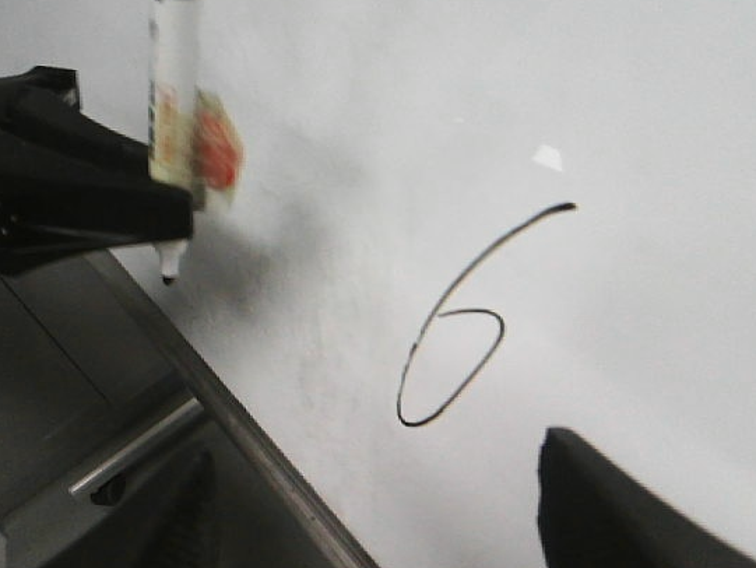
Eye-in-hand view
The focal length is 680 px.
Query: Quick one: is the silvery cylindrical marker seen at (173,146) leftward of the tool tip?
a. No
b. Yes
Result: b
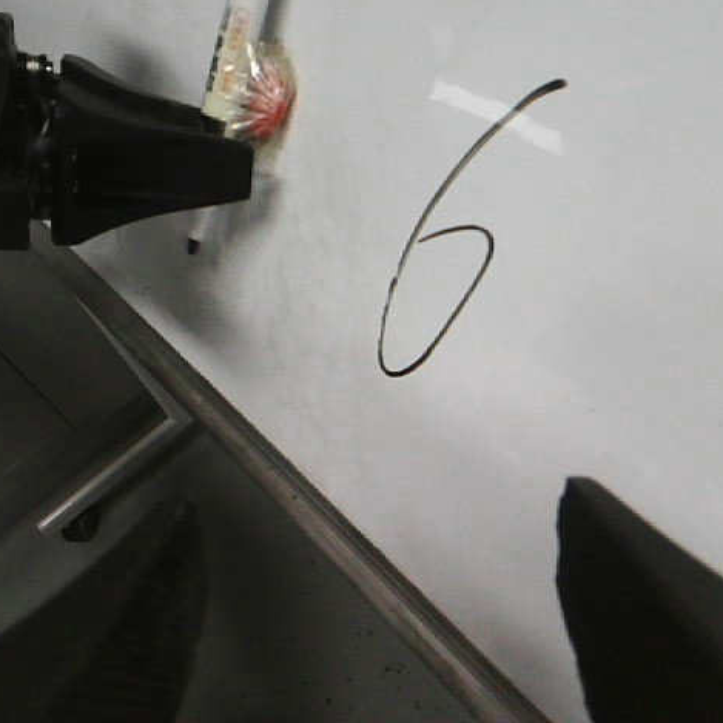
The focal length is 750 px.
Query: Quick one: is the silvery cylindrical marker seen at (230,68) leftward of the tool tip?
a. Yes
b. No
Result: a
